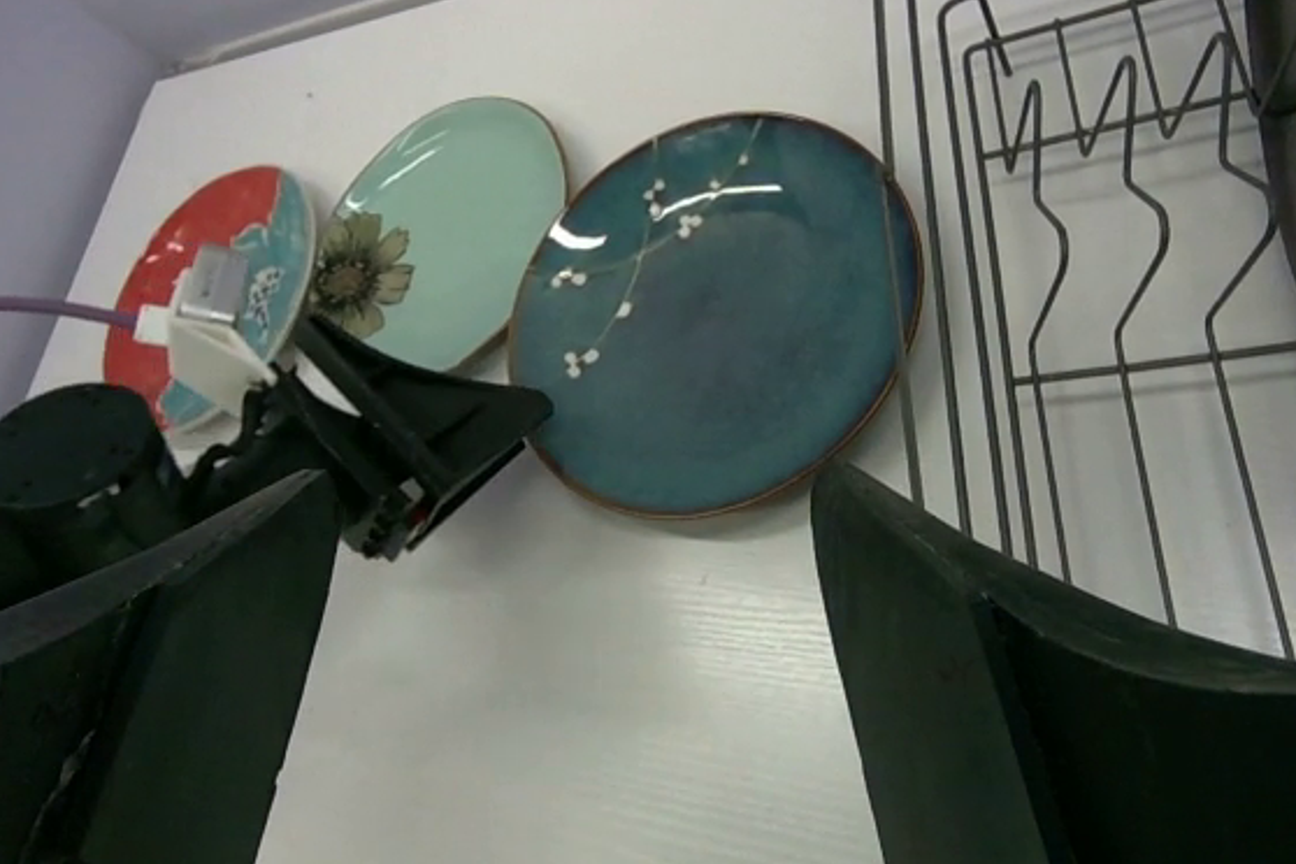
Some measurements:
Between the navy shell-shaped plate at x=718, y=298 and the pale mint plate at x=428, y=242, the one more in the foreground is the navy shell-shaped plate.
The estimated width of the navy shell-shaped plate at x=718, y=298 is 21.2cm.
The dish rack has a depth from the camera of 35.7cm.
